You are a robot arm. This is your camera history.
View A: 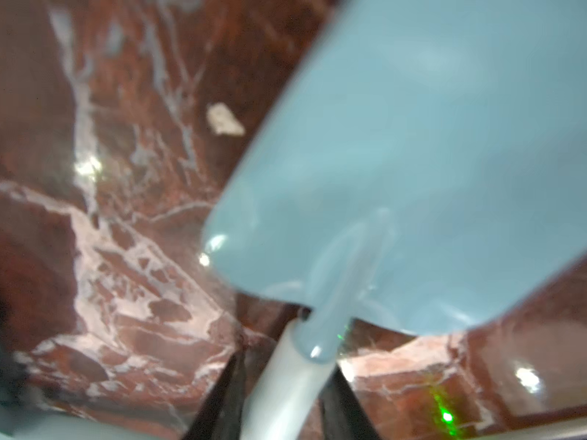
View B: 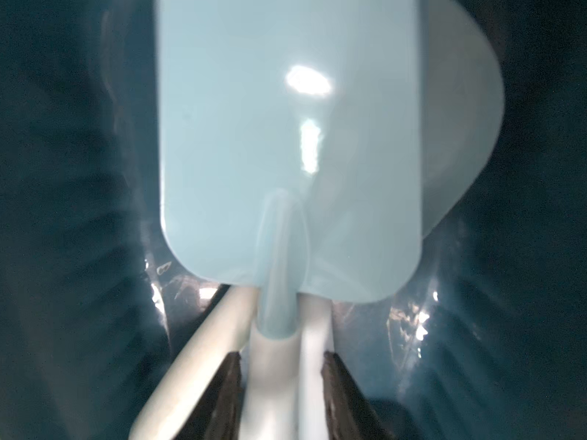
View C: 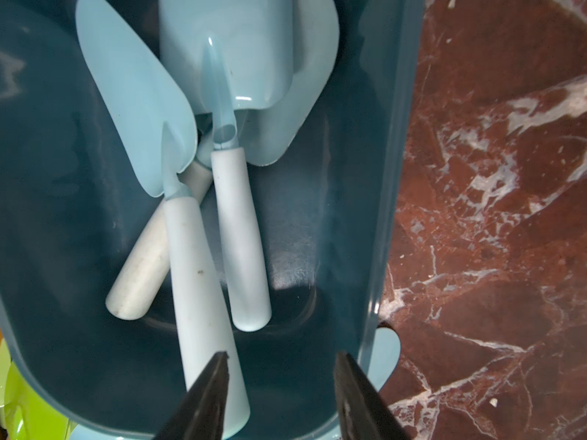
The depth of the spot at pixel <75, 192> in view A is 62 millimetres.
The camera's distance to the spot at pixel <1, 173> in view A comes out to 59 millimetres.
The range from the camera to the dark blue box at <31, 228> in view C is 115 millimetres.
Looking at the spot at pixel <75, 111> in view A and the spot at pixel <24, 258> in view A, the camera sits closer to the spot at pixel <75, 111> in view A.
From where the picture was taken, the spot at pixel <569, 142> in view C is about 146 millimetres away.
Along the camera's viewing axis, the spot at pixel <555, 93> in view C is 140 millimetres out.
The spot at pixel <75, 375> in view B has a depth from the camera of 95 millimetres.
